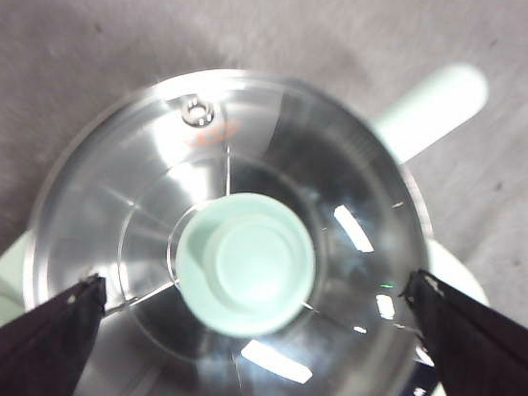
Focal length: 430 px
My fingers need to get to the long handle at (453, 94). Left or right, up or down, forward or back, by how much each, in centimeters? right: 10.1, up: 3.3 and forward: 12.5
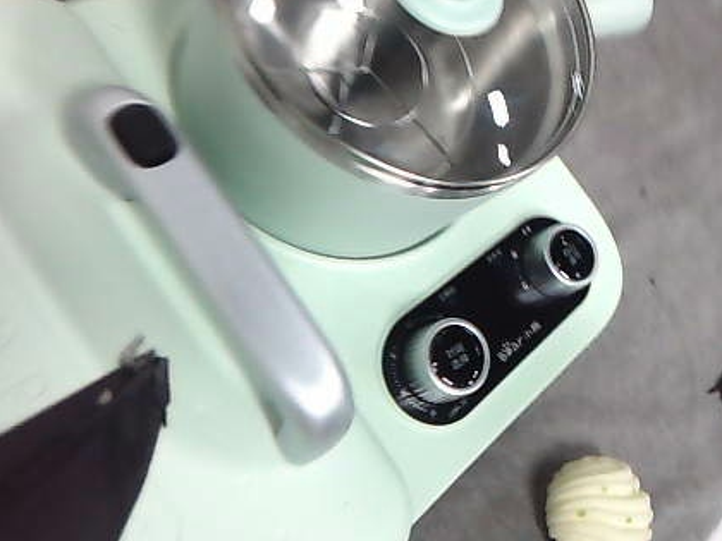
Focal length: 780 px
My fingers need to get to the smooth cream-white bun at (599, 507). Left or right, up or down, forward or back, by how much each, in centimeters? right: 7.3, down: 21.4 and forward: 20.3
